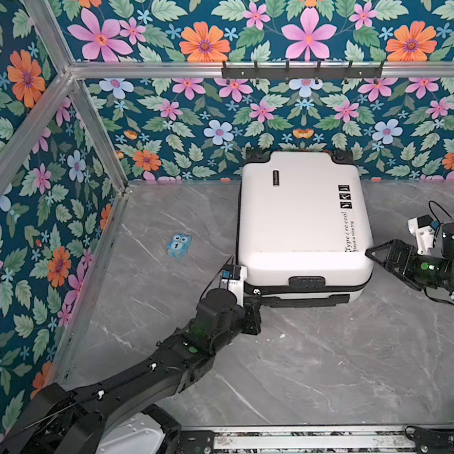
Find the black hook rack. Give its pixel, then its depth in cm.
(255, 72), 92.9 cm
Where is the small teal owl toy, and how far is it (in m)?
(178, 245), 1.050 m
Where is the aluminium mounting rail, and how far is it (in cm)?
(234, 449), 76.5 cm
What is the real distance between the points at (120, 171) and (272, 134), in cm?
51.3
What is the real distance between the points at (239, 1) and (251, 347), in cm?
78.8
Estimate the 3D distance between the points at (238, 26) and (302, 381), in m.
0.824
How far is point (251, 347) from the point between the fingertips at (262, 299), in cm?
12.5
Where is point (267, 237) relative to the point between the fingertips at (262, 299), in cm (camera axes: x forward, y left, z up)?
-2.7, -1.3, 14.5
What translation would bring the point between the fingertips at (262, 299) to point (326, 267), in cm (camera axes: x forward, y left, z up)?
-4.8, -14.1, 8.1
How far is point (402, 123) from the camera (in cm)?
109.3
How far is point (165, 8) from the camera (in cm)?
84.2
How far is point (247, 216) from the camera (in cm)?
87.7
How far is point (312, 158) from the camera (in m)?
0.981
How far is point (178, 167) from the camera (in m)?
1.214
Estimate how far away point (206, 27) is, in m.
0.874
